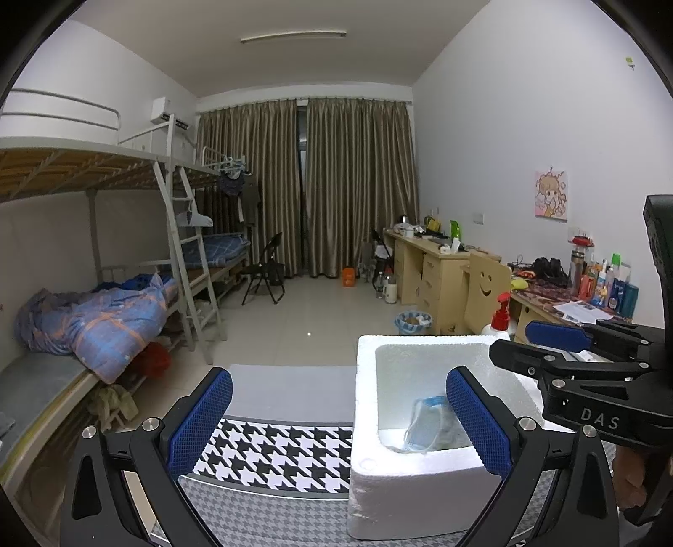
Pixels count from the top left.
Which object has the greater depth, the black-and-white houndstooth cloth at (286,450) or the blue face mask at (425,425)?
the black-and-white houndstooth cloth
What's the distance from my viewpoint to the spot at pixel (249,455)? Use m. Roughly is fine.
about 0.29 m
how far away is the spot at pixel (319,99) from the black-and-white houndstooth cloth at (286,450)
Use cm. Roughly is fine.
about 412 cm
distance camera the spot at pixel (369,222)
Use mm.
about 3667 mm
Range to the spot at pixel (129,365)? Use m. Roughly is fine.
about 1.25 m
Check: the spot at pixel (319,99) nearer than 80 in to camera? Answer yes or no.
no
